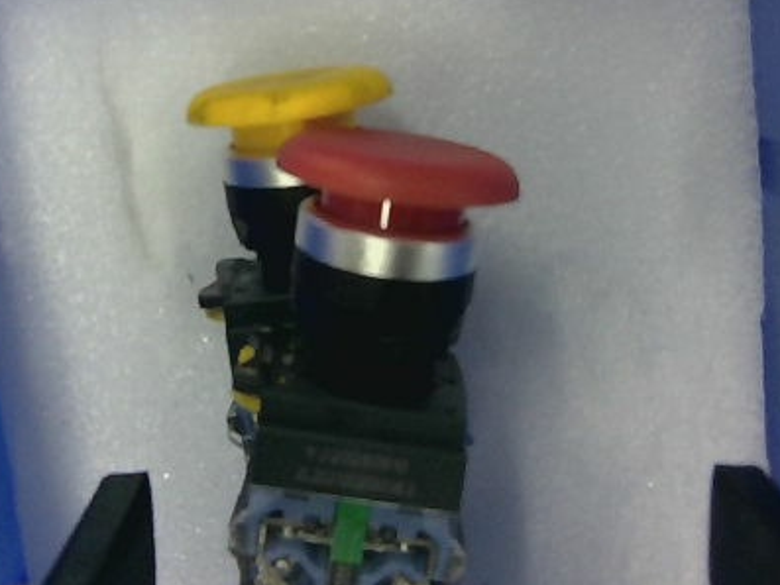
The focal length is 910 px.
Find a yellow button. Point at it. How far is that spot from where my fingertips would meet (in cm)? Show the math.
Where the fingertips would meet: pixel (424, 490), depth ≈ 16.0 cm
Yellow button: pixel (266, 110), depth ≈ 15.8 cm
Forward = object depth - fingertip depth = 15.8 - 16.0 = -0.2 cm
Right of the fingertips ≈ -2.8 cm
Down from the fingertips ≈ -6.7 cm
Distance = sqrt(forward^2 + right^2 + down^2) = sqrt((-0.2)^2 + (-2.8)^2 + (-6.7)^2) = 7.3 cm
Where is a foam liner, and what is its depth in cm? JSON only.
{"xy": [572, 42], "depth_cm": 18.8}
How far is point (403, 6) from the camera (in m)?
0.19
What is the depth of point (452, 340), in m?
0.15
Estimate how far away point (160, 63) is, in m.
0.19
